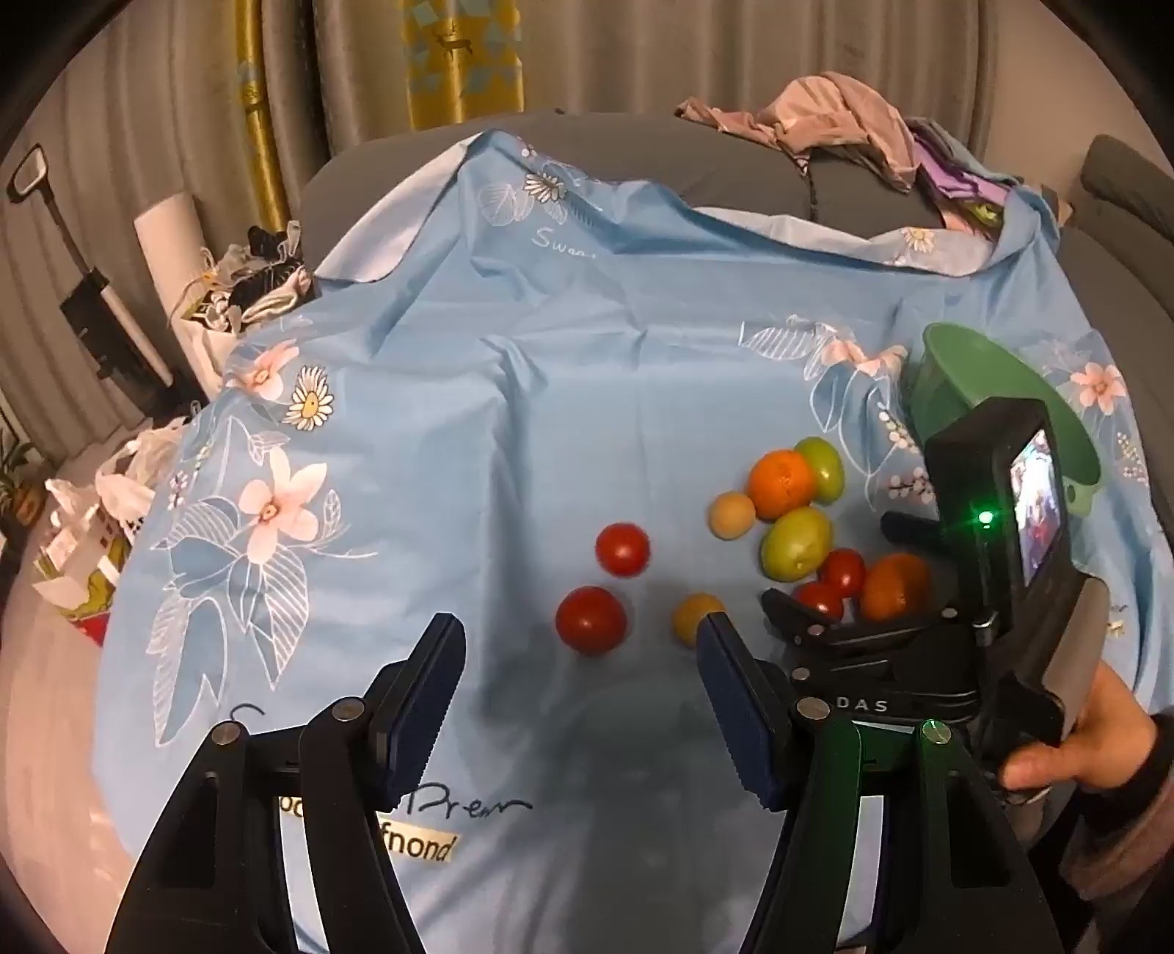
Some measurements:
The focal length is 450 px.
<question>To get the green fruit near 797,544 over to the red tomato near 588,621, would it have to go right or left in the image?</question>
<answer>Left</answer>
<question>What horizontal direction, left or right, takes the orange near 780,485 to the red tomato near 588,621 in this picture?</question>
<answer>Left</answer>
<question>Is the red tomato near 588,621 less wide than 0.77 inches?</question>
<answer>Nope</answer>
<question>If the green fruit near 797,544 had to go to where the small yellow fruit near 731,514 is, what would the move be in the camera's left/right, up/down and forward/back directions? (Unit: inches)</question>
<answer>1.1 inches left, 0.6 inches up and 1.0 inches forward</answer>
